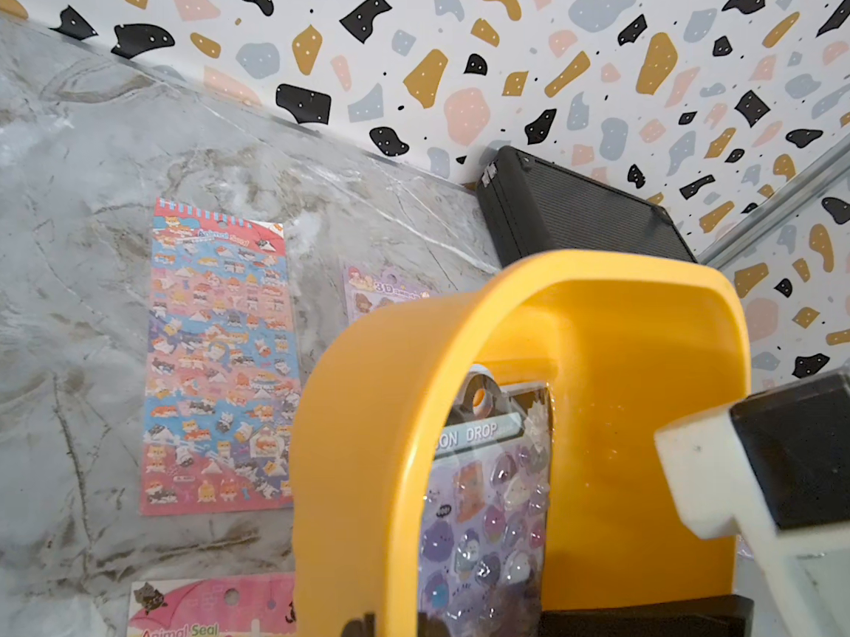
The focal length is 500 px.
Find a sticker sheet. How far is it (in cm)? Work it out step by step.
Position in the image: (221, 366)
Edge pixels: (148, 356), (298, 362)
Size in the image = √((298 - 148)² + (362 - 356)²) = 150 px
Real size ≈ 9.1 cm
Depth = focal length · real size / size in the image = 500 · 9.1 / 150 = 30.3 cm
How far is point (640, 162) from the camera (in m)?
0.633
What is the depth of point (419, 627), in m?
0.091
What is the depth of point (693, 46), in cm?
51.9
